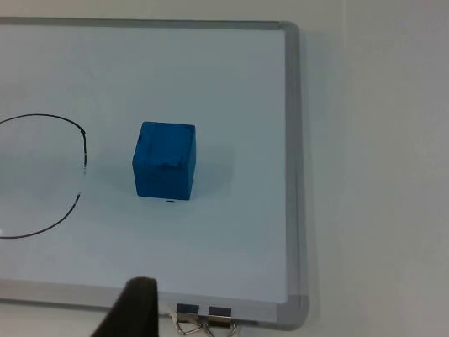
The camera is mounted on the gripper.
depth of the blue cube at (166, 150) It's 43.6 centimetres away.
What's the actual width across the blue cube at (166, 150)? 5.6 centimetres or so.
